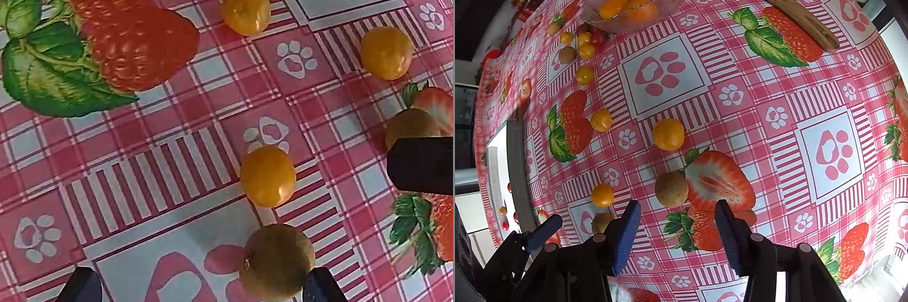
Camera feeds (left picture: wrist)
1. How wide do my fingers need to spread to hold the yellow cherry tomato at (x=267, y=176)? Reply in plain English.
In reality, the yellow cherry tomato at (x=267, y=176) is 2.1 cm wide.
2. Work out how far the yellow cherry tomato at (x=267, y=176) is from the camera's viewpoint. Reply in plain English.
The yellow cherry tomato at (x=267, y=176) sits 13.2 cm from the camera.
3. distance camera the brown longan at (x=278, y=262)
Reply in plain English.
In camera coordinates, the brown longan at (x=278, y=262) has a depth of 12.3 cm.
